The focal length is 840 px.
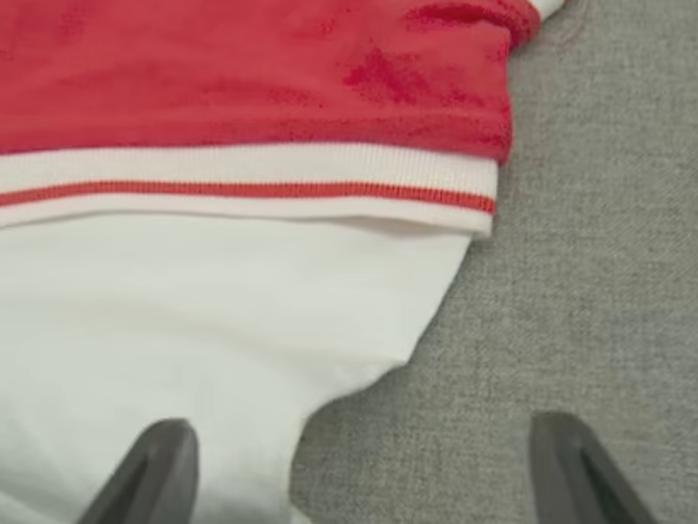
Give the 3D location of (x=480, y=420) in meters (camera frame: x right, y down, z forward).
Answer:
(0.025, 0.030, 0.158)

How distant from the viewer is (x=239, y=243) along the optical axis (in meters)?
0.175

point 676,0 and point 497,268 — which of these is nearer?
point 497,268

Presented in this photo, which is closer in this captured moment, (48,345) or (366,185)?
(48,345)

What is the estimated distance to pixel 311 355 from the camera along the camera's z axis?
6.16 inches

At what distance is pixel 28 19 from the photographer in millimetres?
216

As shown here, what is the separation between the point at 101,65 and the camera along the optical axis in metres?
0.203

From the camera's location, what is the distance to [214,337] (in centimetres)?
15.6

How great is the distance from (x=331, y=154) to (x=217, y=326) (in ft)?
0.152

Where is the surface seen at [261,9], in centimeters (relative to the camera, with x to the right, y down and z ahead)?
(-2.1, -6.1, 21.4)

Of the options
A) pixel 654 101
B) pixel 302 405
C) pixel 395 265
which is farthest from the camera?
pixel 654 101

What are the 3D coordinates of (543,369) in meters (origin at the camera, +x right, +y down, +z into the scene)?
(0.037, 0.021, 0.162)

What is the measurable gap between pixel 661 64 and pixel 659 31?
11mm

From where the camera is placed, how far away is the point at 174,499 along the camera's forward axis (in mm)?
92

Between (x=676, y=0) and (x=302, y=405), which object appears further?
(x=676, y=0)

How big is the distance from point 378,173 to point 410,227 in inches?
0.53

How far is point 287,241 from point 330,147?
0.023 m

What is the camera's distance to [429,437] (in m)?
0.157

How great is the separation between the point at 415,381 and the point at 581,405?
3.1 cm

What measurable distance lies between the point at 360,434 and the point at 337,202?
49mm

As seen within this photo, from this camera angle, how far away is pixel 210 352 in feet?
0.497

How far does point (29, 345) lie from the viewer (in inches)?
6.00

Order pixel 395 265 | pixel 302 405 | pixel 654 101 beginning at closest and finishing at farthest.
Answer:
pixel 302 405, pixel 395 265, pixel 654 101
